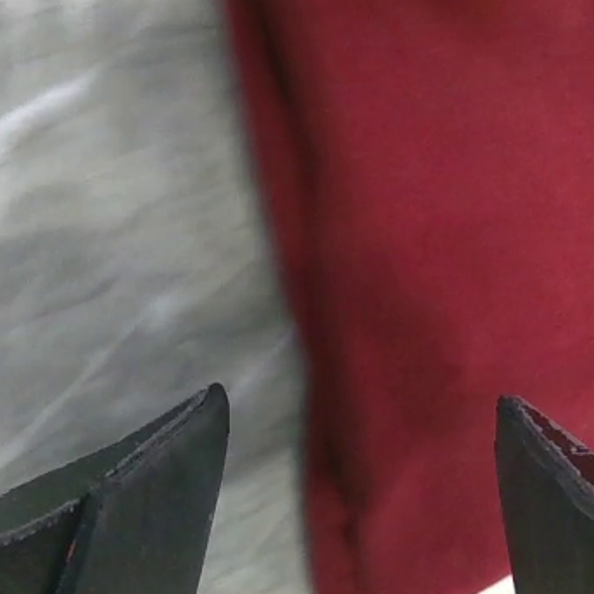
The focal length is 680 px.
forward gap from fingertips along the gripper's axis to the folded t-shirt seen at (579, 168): 73 mm
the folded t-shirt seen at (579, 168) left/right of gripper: Right
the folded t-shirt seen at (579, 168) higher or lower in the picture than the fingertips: Higher
